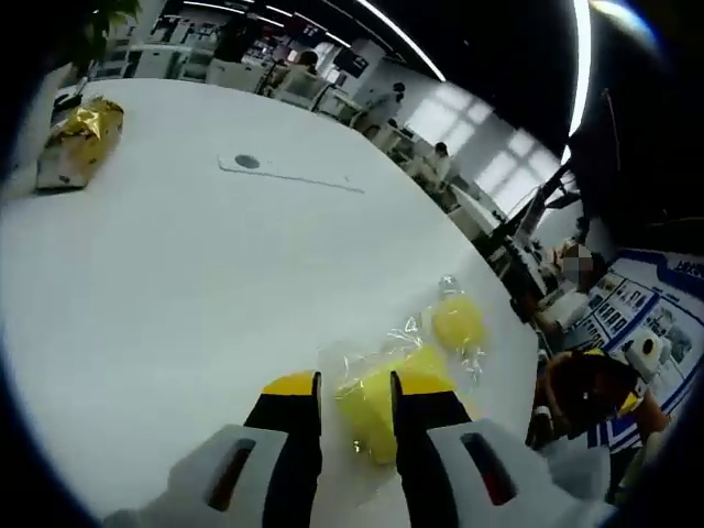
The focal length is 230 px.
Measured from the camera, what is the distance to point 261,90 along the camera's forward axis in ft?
7.16

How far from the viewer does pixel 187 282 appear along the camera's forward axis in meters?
0.15

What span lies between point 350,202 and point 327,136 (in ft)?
1.24

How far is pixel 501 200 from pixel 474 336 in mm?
4573

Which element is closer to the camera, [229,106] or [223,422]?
[223,422]

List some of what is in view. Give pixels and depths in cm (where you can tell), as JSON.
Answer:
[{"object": "gold foil packet", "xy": [77, 138]}, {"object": "rounder block", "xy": [457, 322], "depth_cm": 25.8}, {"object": "squarish block", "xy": [369, 413], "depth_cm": 12.8}]

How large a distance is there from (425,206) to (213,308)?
675mm

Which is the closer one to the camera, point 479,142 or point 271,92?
point 271,92

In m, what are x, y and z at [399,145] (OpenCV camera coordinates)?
(0.887, -2.429, 4.267)

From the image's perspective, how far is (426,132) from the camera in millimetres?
4419

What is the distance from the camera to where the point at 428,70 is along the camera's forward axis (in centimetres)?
406.2

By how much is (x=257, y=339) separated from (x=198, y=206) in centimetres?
15.4

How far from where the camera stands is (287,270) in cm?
21.8

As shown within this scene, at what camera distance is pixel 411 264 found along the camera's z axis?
1.226 ft

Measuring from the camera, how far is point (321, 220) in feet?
1.01

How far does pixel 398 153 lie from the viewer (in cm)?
405.8

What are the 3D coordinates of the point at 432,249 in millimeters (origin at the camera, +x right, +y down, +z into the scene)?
(163, -33, 478)

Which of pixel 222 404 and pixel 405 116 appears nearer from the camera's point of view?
pixel 222 404
